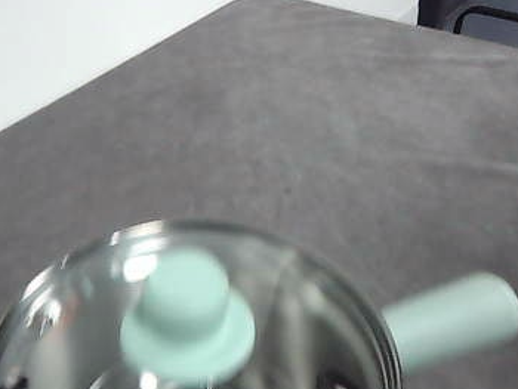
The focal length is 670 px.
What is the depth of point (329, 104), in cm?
68.3
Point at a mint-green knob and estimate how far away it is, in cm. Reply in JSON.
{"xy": [185, 333], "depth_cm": 23.4}
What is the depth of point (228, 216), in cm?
55.2
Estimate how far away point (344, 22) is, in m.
0.830
